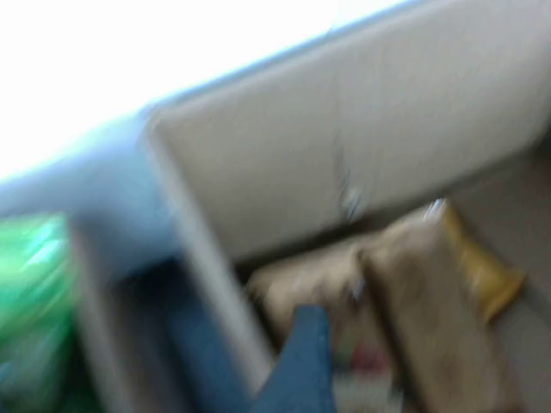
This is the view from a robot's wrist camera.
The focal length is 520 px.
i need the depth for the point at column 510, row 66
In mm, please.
282 millimetres
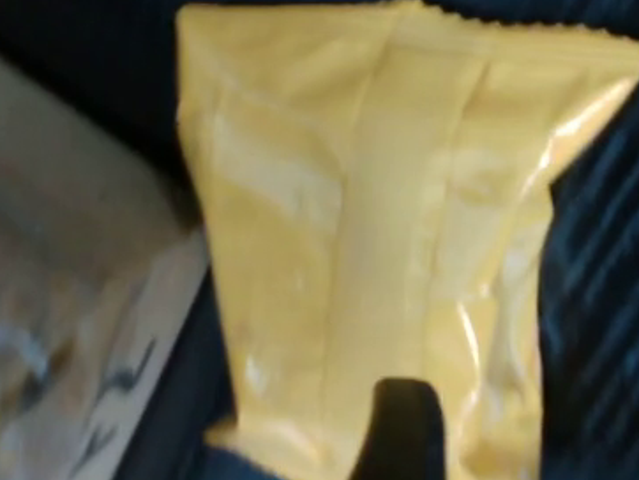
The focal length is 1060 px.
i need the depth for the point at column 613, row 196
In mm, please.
149 millimetres
